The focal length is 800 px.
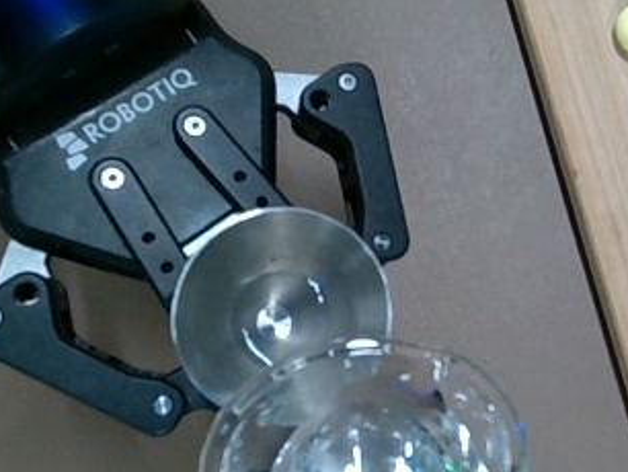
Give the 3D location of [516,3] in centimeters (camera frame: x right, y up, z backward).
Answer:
(8.0, 9.2, -30.5)

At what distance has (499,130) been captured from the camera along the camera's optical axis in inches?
12.15

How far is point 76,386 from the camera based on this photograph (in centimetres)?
18.8

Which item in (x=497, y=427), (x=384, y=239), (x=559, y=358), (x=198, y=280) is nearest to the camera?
(x=497, y=427)

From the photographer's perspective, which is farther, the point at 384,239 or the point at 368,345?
the point at 384,239

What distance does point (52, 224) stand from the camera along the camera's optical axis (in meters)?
0.18

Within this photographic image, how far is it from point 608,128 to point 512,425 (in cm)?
17.2

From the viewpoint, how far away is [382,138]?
20.3cm

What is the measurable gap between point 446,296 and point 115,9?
17.9cm

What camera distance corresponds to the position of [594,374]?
290 mm

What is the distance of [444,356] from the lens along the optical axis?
159 mm

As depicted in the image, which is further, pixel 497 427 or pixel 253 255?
pixel 253 255

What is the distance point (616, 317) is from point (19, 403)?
0.23 m

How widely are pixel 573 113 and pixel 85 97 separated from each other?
18.2 cm

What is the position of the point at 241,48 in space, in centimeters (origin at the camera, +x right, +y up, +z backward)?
(-1.6, 4.3, -18.7)

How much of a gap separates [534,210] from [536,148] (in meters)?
0.03

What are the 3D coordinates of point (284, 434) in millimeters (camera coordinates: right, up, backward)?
(-5, -37, -150)

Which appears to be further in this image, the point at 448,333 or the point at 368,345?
the point at 448,333

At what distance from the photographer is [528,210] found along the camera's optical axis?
30.3 cm

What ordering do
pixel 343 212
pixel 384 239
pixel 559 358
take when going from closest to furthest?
1. pixel 384 239
2. pixel 559 358
3. pixel 343 212

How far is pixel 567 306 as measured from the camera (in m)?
0.29

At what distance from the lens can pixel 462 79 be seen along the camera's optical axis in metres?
0.31
